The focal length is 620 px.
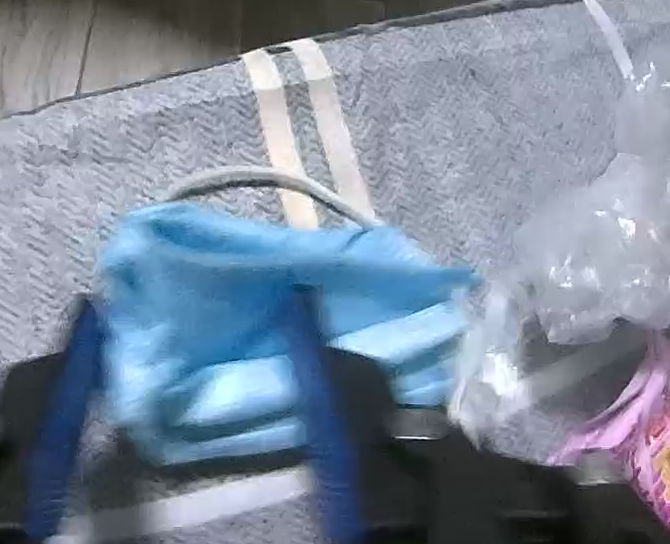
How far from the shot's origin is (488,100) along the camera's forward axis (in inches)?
6.94

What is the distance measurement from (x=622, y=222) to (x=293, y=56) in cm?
9.9

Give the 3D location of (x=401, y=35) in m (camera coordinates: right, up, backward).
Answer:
(0.022, 0.070, -0.176)

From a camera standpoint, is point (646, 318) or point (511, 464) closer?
point (511, 464)

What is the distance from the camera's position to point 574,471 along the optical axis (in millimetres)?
84

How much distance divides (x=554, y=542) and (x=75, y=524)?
0.100 meters

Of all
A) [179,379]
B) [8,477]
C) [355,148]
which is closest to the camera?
[8,477]

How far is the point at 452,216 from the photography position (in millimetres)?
163

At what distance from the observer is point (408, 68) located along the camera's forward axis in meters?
0.173

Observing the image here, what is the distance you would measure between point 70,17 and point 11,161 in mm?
339

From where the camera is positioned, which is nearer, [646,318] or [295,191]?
[646,318]

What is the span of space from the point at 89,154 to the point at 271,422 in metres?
0.080

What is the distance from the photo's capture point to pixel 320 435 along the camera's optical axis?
0.304 feet

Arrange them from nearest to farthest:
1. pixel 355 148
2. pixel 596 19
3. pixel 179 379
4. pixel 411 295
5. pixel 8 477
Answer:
pixel 8 477
pixel 179 379
pixel 411 295
pixel 355 148
pixel 596 19

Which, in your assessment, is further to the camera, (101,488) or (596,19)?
(596,19)

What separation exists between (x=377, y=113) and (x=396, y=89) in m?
0.011

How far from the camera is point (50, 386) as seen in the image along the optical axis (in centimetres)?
8.7

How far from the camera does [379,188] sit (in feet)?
0.527

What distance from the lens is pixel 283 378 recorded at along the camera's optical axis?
0.397 ft

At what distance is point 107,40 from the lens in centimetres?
41.0

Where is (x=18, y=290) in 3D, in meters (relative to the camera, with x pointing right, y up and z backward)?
(-0.074, -0.006, -0.132)

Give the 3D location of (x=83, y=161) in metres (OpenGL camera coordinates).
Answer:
(-0.063, 0.027, -0.143)

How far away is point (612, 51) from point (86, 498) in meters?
0.212
